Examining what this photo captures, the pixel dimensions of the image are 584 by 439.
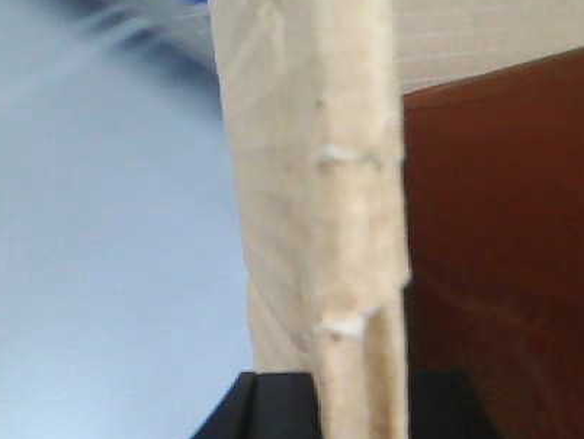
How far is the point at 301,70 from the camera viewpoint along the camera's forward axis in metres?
0.083

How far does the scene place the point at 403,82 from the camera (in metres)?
0.276

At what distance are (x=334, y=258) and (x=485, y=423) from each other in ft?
0.100

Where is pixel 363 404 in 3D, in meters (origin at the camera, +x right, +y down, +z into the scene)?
(0.008, 0.021, 0.080)

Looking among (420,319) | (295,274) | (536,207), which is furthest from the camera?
(420,319)

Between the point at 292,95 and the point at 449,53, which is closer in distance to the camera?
the point at 292,95

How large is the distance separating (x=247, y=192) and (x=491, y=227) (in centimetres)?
6.0

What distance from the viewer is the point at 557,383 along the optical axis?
0.150 meters

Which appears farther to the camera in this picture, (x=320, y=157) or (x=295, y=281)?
(x=295, y=281)

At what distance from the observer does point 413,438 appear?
8.5cm

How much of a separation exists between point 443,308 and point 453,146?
56mm

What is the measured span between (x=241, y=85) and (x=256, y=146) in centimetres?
1.7

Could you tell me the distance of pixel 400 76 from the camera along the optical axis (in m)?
0.275

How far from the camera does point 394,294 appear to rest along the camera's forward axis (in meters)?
0.081

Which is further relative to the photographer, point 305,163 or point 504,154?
point 504,154

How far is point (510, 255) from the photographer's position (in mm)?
162

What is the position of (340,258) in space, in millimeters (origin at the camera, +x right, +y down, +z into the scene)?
(5, 4, 79)

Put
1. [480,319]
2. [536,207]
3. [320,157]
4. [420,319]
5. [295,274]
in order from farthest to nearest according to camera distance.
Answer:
1. [420,319]
2. [480,319]
3. [536,207]
4. [295,274]
5. [320,157]

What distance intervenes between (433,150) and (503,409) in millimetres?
72

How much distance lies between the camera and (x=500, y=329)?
0.174 m

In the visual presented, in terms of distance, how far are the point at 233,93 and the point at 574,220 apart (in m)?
0.086

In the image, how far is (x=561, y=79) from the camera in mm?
126

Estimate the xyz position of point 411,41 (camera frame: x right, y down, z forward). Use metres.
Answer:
(0.047, -0.070, 0.279)
